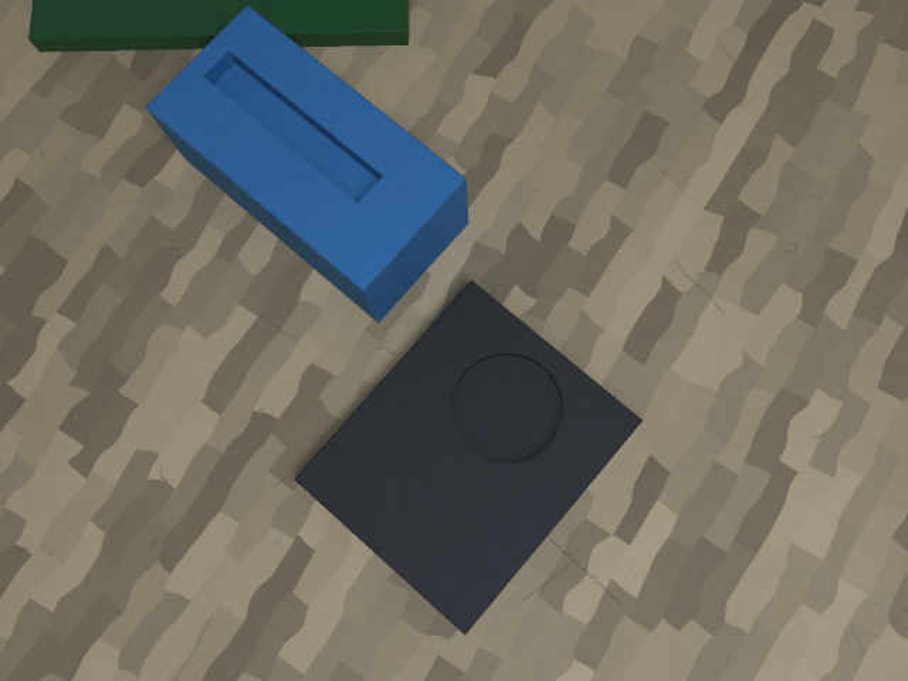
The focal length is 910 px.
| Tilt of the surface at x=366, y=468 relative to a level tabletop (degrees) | 0 degrees |
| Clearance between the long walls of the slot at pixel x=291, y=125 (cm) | 1.1 cm |
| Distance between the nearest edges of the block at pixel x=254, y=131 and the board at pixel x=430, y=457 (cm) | 1.5 cm |
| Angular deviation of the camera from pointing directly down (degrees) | 13 degrees |
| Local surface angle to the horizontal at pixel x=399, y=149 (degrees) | 0 degrees |
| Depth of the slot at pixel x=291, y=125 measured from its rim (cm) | 0.7 cm |
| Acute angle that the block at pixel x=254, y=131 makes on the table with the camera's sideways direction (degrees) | 41 degrees |
